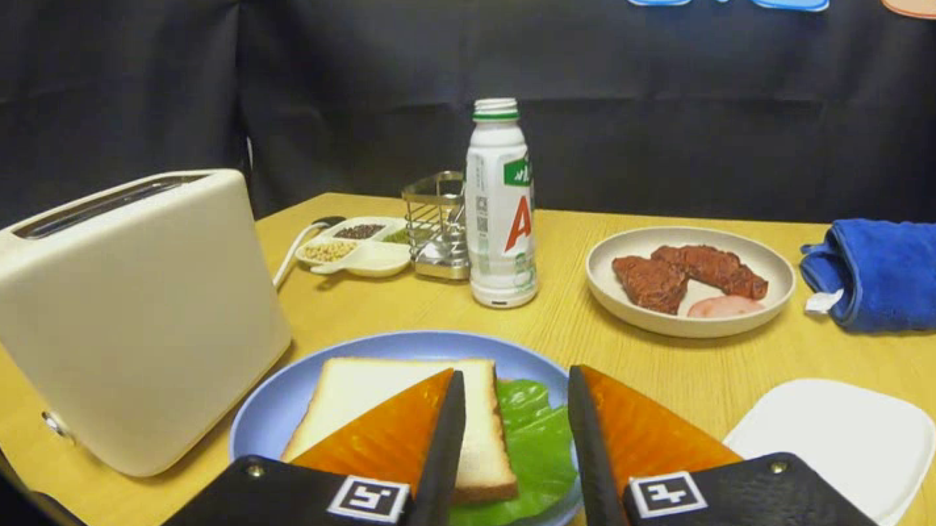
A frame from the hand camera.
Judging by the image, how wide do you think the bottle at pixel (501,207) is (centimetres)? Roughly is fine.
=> 6 centimetres
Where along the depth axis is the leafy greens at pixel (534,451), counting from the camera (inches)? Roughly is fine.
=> 7 inches
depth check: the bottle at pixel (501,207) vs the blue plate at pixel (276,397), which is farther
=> The bottle
